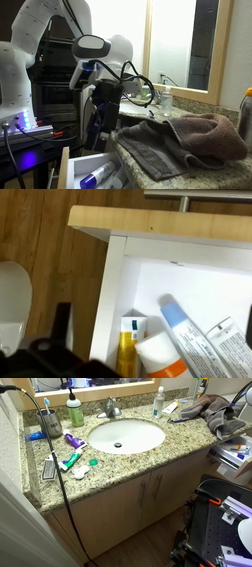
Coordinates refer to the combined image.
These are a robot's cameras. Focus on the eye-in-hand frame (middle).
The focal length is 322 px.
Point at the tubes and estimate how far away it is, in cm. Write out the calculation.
Position in the image: (200, 350)
Edges: (183, 354), (206, 339)
Apparent span = √((206 − 183)² + (354 − 339)²) = 27 px
Actual span ≈ 2.5 cm
Distance from the camera = focal length × actual span ÷ apparent span = 322 × 2.5 ÷ 27 = 29.8 cm
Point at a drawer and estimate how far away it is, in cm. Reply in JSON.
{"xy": [110, 289], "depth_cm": 28.1}
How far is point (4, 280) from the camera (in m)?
1.188
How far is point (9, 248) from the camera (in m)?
1.345
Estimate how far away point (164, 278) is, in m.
0.308
